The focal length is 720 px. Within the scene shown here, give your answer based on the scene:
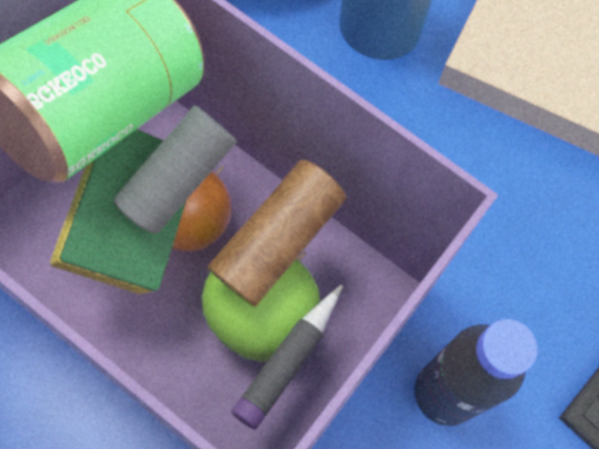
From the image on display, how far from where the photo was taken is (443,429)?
50.6cm

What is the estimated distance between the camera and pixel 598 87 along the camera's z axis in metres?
0.589

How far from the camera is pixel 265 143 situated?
0.538 m

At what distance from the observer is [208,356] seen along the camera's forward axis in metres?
0.516

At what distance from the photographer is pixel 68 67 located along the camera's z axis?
370 mm

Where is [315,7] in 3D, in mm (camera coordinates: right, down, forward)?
(15, -194, 643)

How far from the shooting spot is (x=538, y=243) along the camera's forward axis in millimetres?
565

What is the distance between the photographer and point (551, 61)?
1.959 ft

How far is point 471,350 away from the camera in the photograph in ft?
1.318

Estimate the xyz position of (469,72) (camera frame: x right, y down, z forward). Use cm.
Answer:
(14.2, -12.7, 58.9)

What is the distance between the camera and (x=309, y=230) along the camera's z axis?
0.434 meters

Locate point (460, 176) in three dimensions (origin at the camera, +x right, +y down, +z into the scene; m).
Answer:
(0.089, -0.027, 0.393)
